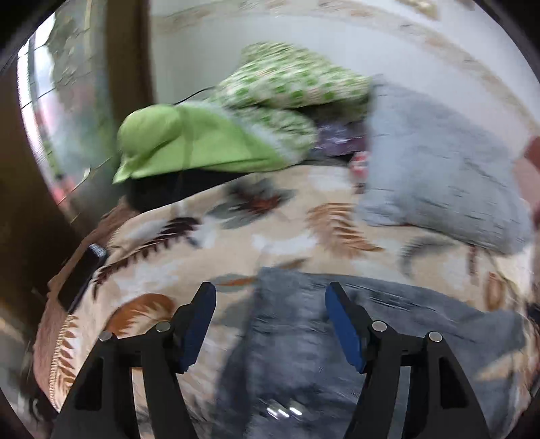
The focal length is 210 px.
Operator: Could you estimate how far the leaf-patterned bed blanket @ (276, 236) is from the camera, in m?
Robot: About 0.339 m
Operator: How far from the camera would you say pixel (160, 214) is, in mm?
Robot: About 317 mm
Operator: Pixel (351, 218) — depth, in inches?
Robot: About 15.0 in
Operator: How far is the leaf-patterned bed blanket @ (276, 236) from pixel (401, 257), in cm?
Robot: About 23.7 cm
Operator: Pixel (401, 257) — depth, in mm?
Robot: About 327 mm
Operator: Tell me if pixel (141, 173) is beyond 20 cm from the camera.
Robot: Yes
